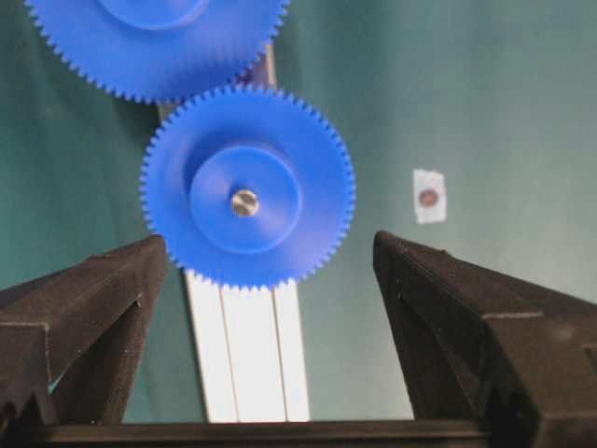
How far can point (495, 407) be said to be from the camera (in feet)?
0.29

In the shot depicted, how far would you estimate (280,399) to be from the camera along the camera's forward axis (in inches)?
15.51

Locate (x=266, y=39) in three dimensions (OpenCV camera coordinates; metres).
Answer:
(-0.010, -0.085, 0.279)

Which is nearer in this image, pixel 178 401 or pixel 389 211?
pixel 389 211

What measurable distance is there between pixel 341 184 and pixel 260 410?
0.677 ft

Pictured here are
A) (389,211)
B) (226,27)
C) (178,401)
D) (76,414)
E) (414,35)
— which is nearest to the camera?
(76,414)

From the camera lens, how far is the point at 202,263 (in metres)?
0.27

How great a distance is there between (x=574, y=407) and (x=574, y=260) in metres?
0.32

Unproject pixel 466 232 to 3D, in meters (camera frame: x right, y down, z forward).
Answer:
(0.110, 0.008, 0.364)

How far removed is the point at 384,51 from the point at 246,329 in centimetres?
18.7

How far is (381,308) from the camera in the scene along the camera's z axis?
0.38m

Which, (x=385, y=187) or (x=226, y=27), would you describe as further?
(x=385, y=187)

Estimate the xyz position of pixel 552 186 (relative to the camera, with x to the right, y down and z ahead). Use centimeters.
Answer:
(15.8, -2.0, 35.3)

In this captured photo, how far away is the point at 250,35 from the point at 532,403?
232 millimetres

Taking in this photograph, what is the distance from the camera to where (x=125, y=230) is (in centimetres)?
36.9

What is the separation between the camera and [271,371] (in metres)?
0.39

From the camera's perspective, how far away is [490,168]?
350mm

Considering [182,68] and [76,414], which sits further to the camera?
[182,68]

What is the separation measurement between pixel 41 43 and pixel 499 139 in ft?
0.88

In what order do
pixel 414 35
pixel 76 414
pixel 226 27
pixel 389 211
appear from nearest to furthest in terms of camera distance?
pixel 76 414, pixel 226 27, pixel 414 35, pixel 389 211

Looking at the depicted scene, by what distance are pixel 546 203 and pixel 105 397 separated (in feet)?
1.00

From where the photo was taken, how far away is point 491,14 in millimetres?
320

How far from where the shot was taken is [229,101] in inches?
9.39
